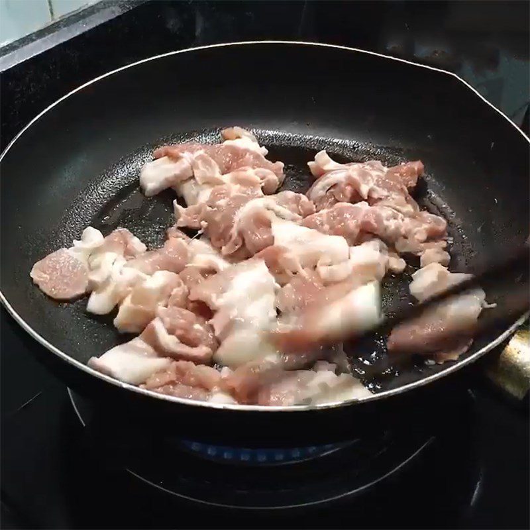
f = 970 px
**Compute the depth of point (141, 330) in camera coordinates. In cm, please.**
Relative to the camera, point (141, 330) sits at a depth of 51.0 cm.

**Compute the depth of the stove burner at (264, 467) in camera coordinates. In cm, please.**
Relative to the camera, the stove burner at (264, 467) sits at a depth of 46.4 cm.

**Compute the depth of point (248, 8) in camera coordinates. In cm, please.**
Relative to the camera, point (248, 8) sits at a depth of 65.0 cm.

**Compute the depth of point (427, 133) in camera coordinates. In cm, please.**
Relative to the camera, point (427, 133) sits at a depth of 62.6 cm.

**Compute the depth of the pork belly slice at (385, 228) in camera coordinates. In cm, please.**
Relative to the camera, the pork belly slice at (385, 228) sits at a depth of 55.3 cm.

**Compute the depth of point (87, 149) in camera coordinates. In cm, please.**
Relative to the camera, point (87, 149) sits at a depth of 60.5 cm.

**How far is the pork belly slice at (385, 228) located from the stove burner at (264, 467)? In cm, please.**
distance from the pork belly slice at (385, 228) to the stove burner at (264, 467) is roughly 16.3 cm

